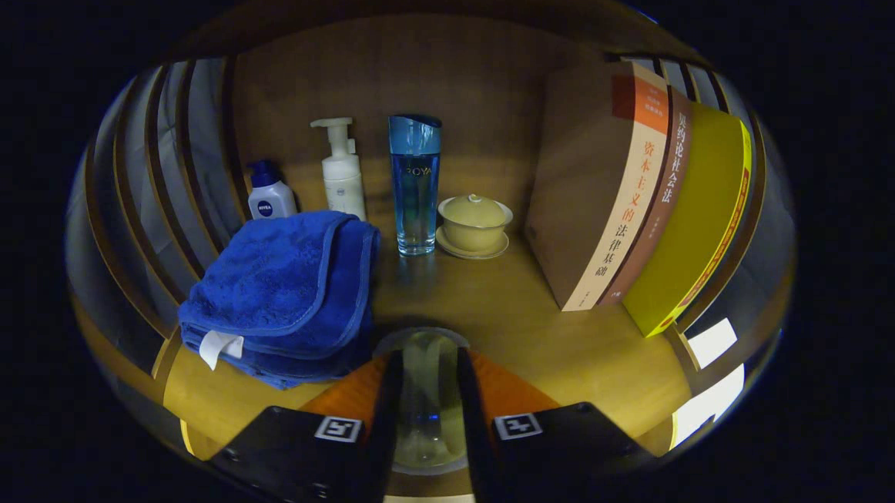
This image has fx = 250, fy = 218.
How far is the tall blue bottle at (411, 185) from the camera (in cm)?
27.2
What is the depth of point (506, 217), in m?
0.28
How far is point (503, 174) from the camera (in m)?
0.31
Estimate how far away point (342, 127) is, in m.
0.24
